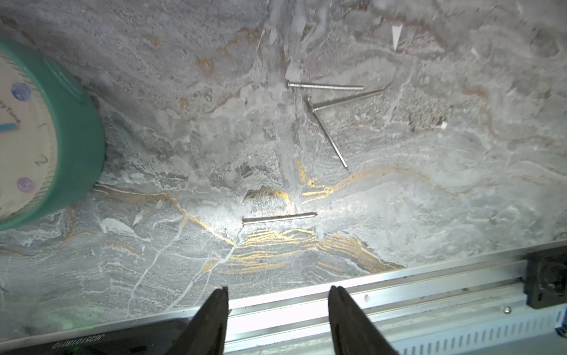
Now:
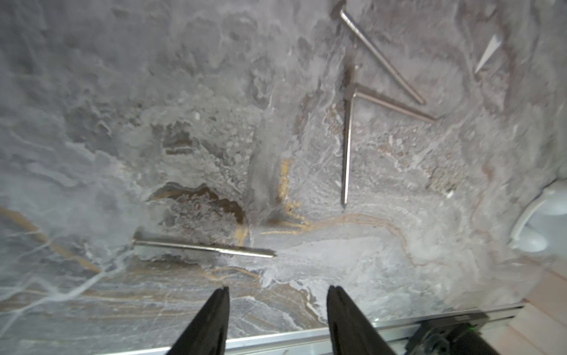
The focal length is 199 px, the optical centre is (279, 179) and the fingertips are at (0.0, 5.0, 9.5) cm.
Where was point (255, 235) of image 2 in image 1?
[299, 205]
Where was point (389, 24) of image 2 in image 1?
[318, 70]
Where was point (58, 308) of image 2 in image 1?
[223, 267]
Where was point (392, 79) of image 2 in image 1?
[335, 90]
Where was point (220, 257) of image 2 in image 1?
[285, 224]
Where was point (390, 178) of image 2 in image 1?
[373, 138]
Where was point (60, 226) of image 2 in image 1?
[216, 224]
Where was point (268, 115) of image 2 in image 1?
[278, 141]
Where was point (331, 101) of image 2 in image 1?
[306, 119]
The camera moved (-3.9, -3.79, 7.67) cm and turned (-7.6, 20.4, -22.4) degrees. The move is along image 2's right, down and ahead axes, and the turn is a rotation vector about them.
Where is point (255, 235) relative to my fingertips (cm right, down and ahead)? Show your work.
Match in image 1: (299, 205)
Lens distortion: small
Without the rotation = (299, 205) rotated by (7.6, -20.4, 22.4) degrees = (222, 171)
Parallax in y = 171 - 235 = -64 px
Pixels from centre = 171 - 179 = -8 px
Depth = (focal length * move down - pixels from centre * move ahead) / parallax = (199 * (-3.79) - (-8) * 7.67) / (-64) = (-754.21 - (-61.36)) / (-64) = -692.85 / (-64) = 10.8 cm
Right of the camera: about -1.3 cm
Down from the camera: about 2.8 cm
Offset = (right, down, depth) - fingertips = (-1.3, 2.8, 10.8) - (0.0, 5.0, 9.5) = (-1.3, -2.2, 1.3) cm
Between the fingers? no
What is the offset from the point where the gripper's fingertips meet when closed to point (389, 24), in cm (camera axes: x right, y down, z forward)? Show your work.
Match in image 1: (318, 70)
Lens distortion: small
Without the rotation = (318, 70) rotated by (7.6, -20.4, 22.4) degrees = (294, 50)
Parallax in x = 294 - 389 = -95 px
Pixels from centre = 294 - 279 = 15 px
Depth = (focal length * move right - pixels from centre * move ahead) / parallax = (199 * (-3.9) - 15 * 7.67) / (-95) = (-776.1 - 115.05) / (-95) = -891.15 / (-95) = 9.4 cm
Right of the camera: about 5.2 cm
Down from the camera: about -6.9 cm
Offset = (right, down, depth) - fingertips = (5.2, -6.9, 9.4) - (0.0, 5.0, 9.5) = (5.2, -11.9, -0.1) cm
Between the fingers? no
